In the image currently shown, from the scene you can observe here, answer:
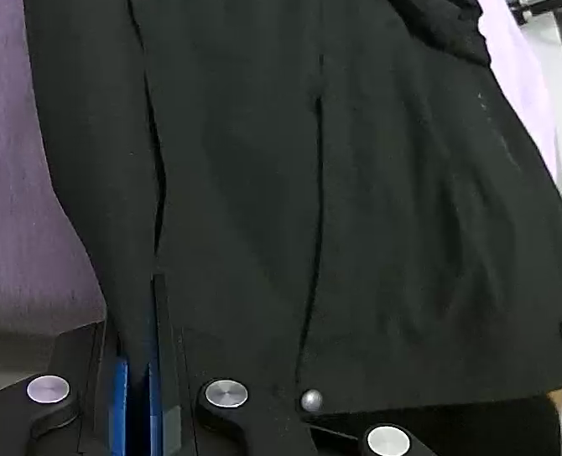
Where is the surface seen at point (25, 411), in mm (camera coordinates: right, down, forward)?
(-36, 29, 68)

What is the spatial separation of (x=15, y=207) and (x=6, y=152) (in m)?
0.02

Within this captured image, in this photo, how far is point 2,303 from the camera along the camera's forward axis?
6.65 inches

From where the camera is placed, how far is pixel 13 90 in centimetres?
16.9

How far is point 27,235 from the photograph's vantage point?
17.3 centimetres

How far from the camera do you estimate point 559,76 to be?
1328 millimetres

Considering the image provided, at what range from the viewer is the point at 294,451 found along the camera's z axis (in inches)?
2.79

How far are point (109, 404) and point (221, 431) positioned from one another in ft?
0.06

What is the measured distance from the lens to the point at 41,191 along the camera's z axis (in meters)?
0.18

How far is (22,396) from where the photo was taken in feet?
0.23

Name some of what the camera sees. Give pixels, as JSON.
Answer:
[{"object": "black jacket", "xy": [278, 63]}]

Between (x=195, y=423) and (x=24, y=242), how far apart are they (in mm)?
125

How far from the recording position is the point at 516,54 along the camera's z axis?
805mm

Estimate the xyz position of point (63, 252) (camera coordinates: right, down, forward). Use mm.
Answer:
(-82, 10, 184)
